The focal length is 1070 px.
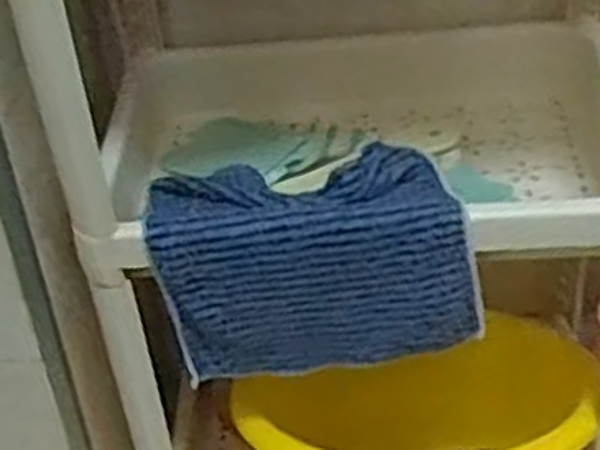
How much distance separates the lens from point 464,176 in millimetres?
701

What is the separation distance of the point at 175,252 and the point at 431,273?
15.1cm

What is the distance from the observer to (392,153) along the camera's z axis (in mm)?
696

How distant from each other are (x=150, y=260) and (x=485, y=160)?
255 mm

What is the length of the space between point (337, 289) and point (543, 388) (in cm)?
28.3

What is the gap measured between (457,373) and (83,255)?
1.049 ft

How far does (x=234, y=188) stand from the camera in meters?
0.668

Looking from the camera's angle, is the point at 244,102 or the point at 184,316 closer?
the point at 184,316

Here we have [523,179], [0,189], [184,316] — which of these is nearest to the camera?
[0,189]

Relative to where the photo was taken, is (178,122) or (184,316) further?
(178,122)

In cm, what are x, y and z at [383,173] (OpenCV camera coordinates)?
(5.3, -3.3, 68.0)

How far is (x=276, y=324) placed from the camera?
0.650 metres

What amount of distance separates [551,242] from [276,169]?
0.191 m

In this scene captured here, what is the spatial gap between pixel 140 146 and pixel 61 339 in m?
0.157

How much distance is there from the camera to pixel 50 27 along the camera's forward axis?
21.26 inches

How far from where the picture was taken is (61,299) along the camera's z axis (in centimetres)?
65.4

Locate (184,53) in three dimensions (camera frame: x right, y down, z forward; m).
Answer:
(-0.085, -0.127, 0.791)

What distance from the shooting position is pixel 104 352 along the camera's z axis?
70.1 cm

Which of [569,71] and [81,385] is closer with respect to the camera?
[81,385]

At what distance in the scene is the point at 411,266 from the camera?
625mm

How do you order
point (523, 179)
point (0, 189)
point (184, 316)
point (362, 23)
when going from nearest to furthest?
point (0, 189)
point (184, 316)
point (523, 179)
point (362, 23)

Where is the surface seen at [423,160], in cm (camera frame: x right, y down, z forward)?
(7.9, -4.2, 69.3)

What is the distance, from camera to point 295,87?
0.812 metres
